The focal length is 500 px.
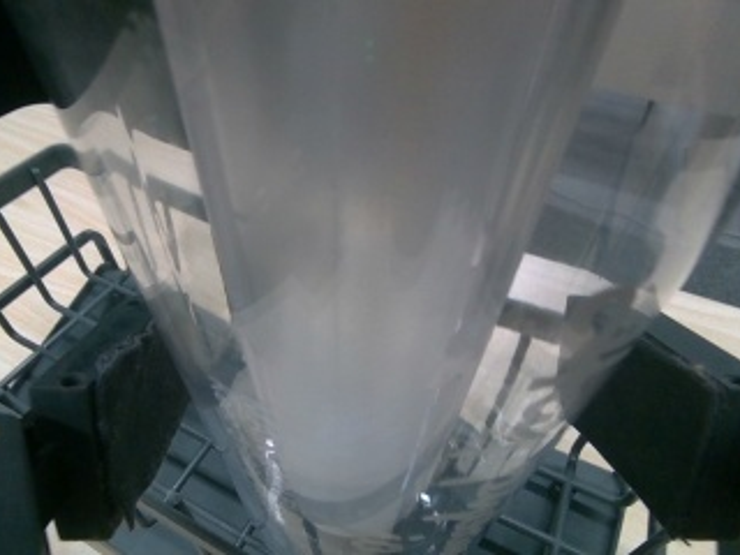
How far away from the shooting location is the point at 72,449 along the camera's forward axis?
5.9 centimetres

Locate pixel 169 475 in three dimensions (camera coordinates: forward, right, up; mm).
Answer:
(180, -74, -73)

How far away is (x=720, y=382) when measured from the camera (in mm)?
66

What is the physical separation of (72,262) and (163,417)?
0.259 metres

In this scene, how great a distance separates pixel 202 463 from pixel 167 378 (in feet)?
0.397

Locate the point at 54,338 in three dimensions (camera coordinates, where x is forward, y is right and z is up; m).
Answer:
(0.202, -0.134, -0.026)

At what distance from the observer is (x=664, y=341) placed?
0.251 ft

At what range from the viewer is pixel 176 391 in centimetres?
8.0

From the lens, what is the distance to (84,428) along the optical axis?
58 millimetres

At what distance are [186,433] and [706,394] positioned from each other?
0.564 feet

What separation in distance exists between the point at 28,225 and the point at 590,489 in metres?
0.341

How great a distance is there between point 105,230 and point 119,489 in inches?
11.39

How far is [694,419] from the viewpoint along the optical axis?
6.8 centimetres

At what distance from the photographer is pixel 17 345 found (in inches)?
9.56

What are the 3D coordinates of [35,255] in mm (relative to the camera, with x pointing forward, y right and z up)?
(290, -204, 13)

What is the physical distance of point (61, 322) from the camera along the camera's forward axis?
211 millimetres

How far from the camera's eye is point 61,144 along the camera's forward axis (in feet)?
0.606
